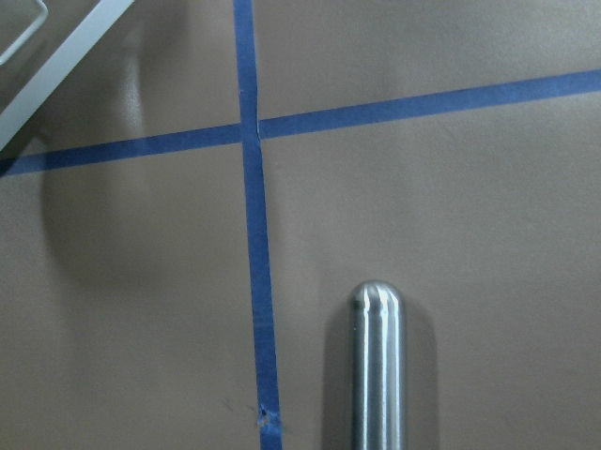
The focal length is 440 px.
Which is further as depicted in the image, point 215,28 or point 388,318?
point 215,28

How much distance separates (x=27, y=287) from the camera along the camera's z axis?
0.224 meters

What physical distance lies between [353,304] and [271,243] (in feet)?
0.154

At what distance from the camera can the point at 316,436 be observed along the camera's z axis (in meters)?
0.189

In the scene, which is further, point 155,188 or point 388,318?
point 155,188

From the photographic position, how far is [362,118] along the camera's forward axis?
204 mm

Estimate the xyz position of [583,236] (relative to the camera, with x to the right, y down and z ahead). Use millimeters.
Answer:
(117, 4, 181)

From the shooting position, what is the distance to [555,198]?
0.185 m

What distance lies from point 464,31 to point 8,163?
24.3 cm

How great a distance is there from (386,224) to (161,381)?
0.418 ft

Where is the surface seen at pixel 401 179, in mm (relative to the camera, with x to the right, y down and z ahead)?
(45, -22, 197)

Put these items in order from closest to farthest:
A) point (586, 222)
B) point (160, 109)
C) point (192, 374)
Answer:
1. point (586, 222)
2. point (192, 374)
3. point (160, 109)

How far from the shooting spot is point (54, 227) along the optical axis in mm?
226

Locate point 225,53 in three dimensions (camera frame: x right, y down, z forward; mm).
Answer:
(-38, -88, 221)

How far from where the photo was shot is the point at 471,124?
19.5 centimetres

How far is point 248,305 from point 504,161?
131mm

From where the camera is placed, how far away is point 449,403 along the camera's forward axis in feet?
0.588

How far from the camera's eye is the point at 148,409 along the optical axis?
8.05 inches

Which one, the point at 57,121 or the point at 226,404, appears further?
the point at 57,121

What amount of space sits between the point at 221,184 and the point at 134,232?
50mm

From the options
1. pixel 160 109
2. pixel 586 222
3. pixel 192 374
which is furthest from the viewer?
pixel 160 109

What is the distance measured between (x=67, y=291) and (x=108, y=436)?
0.241ft

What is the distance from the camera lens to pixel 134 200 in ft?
0.721
